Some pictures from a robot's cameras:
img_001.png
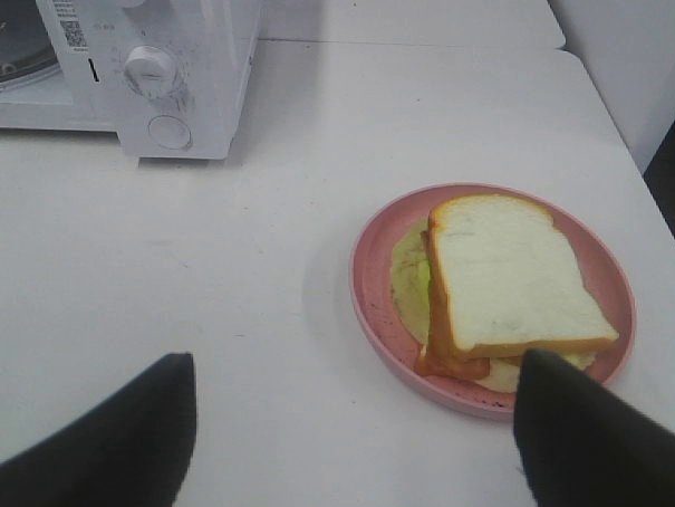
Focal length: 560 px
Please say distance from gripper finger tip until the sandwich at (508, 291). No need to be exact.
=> I estimate 0.28 meters.
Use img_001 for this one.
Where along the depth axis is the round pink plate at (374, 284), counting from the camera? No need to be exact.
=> 0.43 meters.
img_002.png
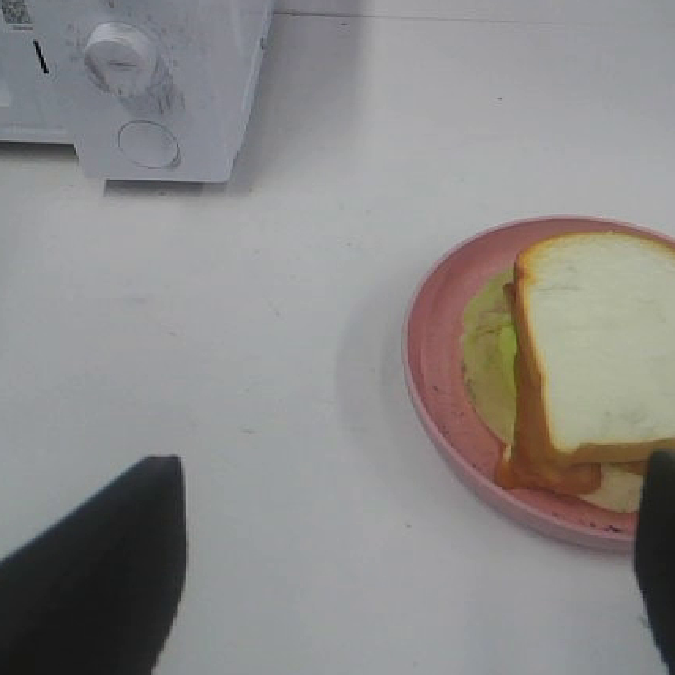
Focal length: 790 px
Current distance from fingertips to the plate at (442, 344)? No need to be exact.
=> About 0.31 meters.
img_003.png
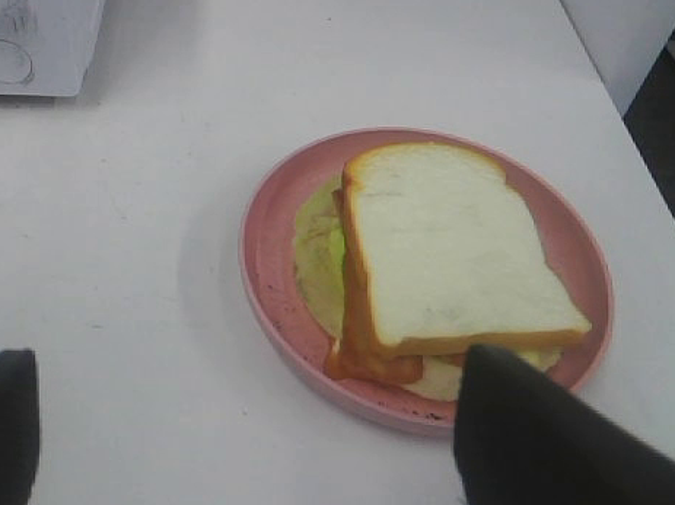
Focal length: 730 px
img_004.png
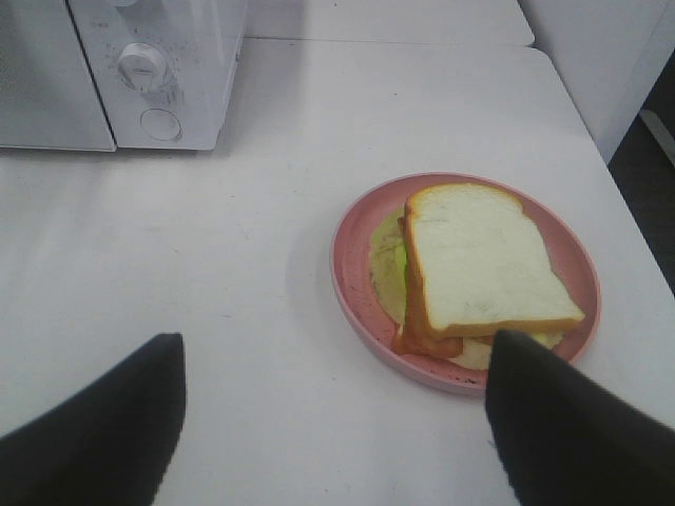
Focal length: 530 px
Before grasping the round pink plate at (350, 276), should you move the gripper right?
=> yes
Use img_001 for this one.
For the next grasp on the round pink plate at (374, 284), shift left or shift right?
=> Right, no doubt.
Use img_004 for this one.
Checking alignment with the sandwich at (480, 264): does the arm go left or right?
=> That's right.
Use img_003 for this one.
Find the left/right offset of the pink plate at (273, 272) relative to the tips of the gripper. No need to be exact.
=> Probably 0.02 meters to the right.
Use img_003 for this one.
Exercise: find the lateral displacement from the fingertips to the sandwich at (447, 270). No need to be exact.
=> Maybe 0.11 meters to the right.
